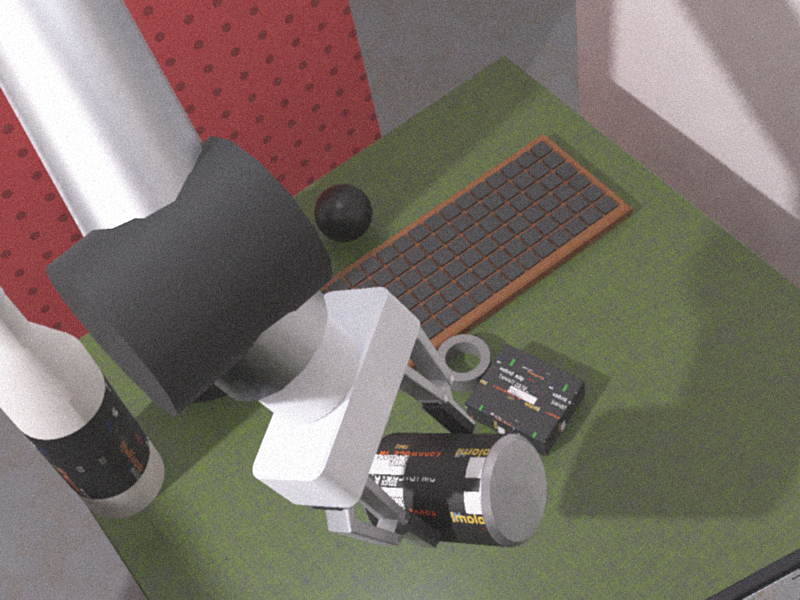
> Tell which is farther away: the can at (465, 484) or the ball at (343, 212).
The ball
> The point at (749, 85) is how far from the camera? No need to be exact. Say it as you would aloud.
One hundred fourteen centimetres
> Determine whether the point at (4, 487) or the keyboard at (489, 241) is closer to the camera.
The keyboard at (489, 241)
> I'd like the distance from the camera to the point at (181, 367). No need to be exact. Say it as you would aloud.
Sixty centimetres
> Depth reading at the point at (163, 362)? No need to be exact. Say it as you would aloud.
Sixty centimetres
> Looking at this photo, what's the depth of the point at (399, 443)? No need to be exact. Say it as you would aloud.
Eighty-two centimetres
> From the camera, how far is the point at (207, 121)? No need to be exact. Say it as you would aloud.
One hundred fifty-eight centimetres
